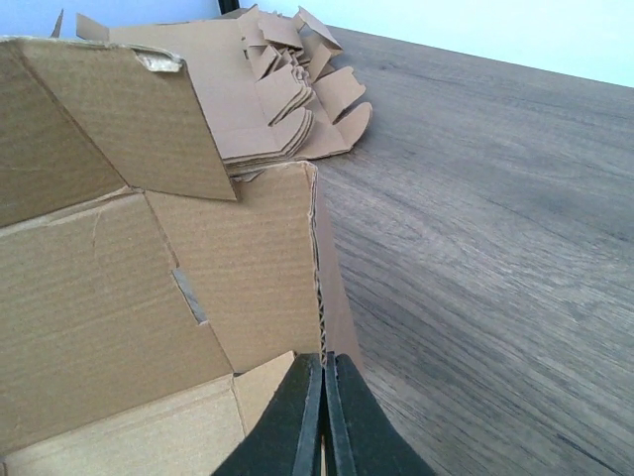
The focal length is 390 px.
[request] Check whether the distance from the camera to point 124,228 is below 200 mm. Reply YES or NO.
[reply] YES
[request] Point 131,434 or point 152,120: which one is nearer the camera?
[reply] point 152,120
[request] Which is closest to the camera between point 75,192 and point 101,378?
[reply] point 75,192
